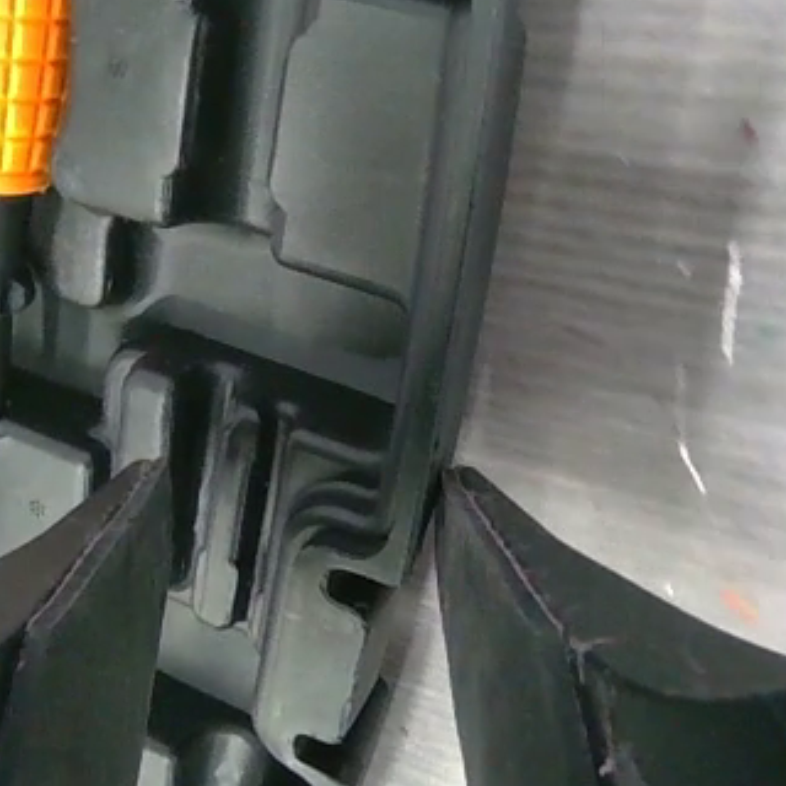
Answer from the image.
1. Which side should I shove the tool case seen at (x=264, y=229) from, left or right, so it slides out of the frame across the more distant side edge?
left
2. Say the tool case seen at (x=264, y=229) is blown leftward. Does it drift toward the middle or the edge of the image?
the edge
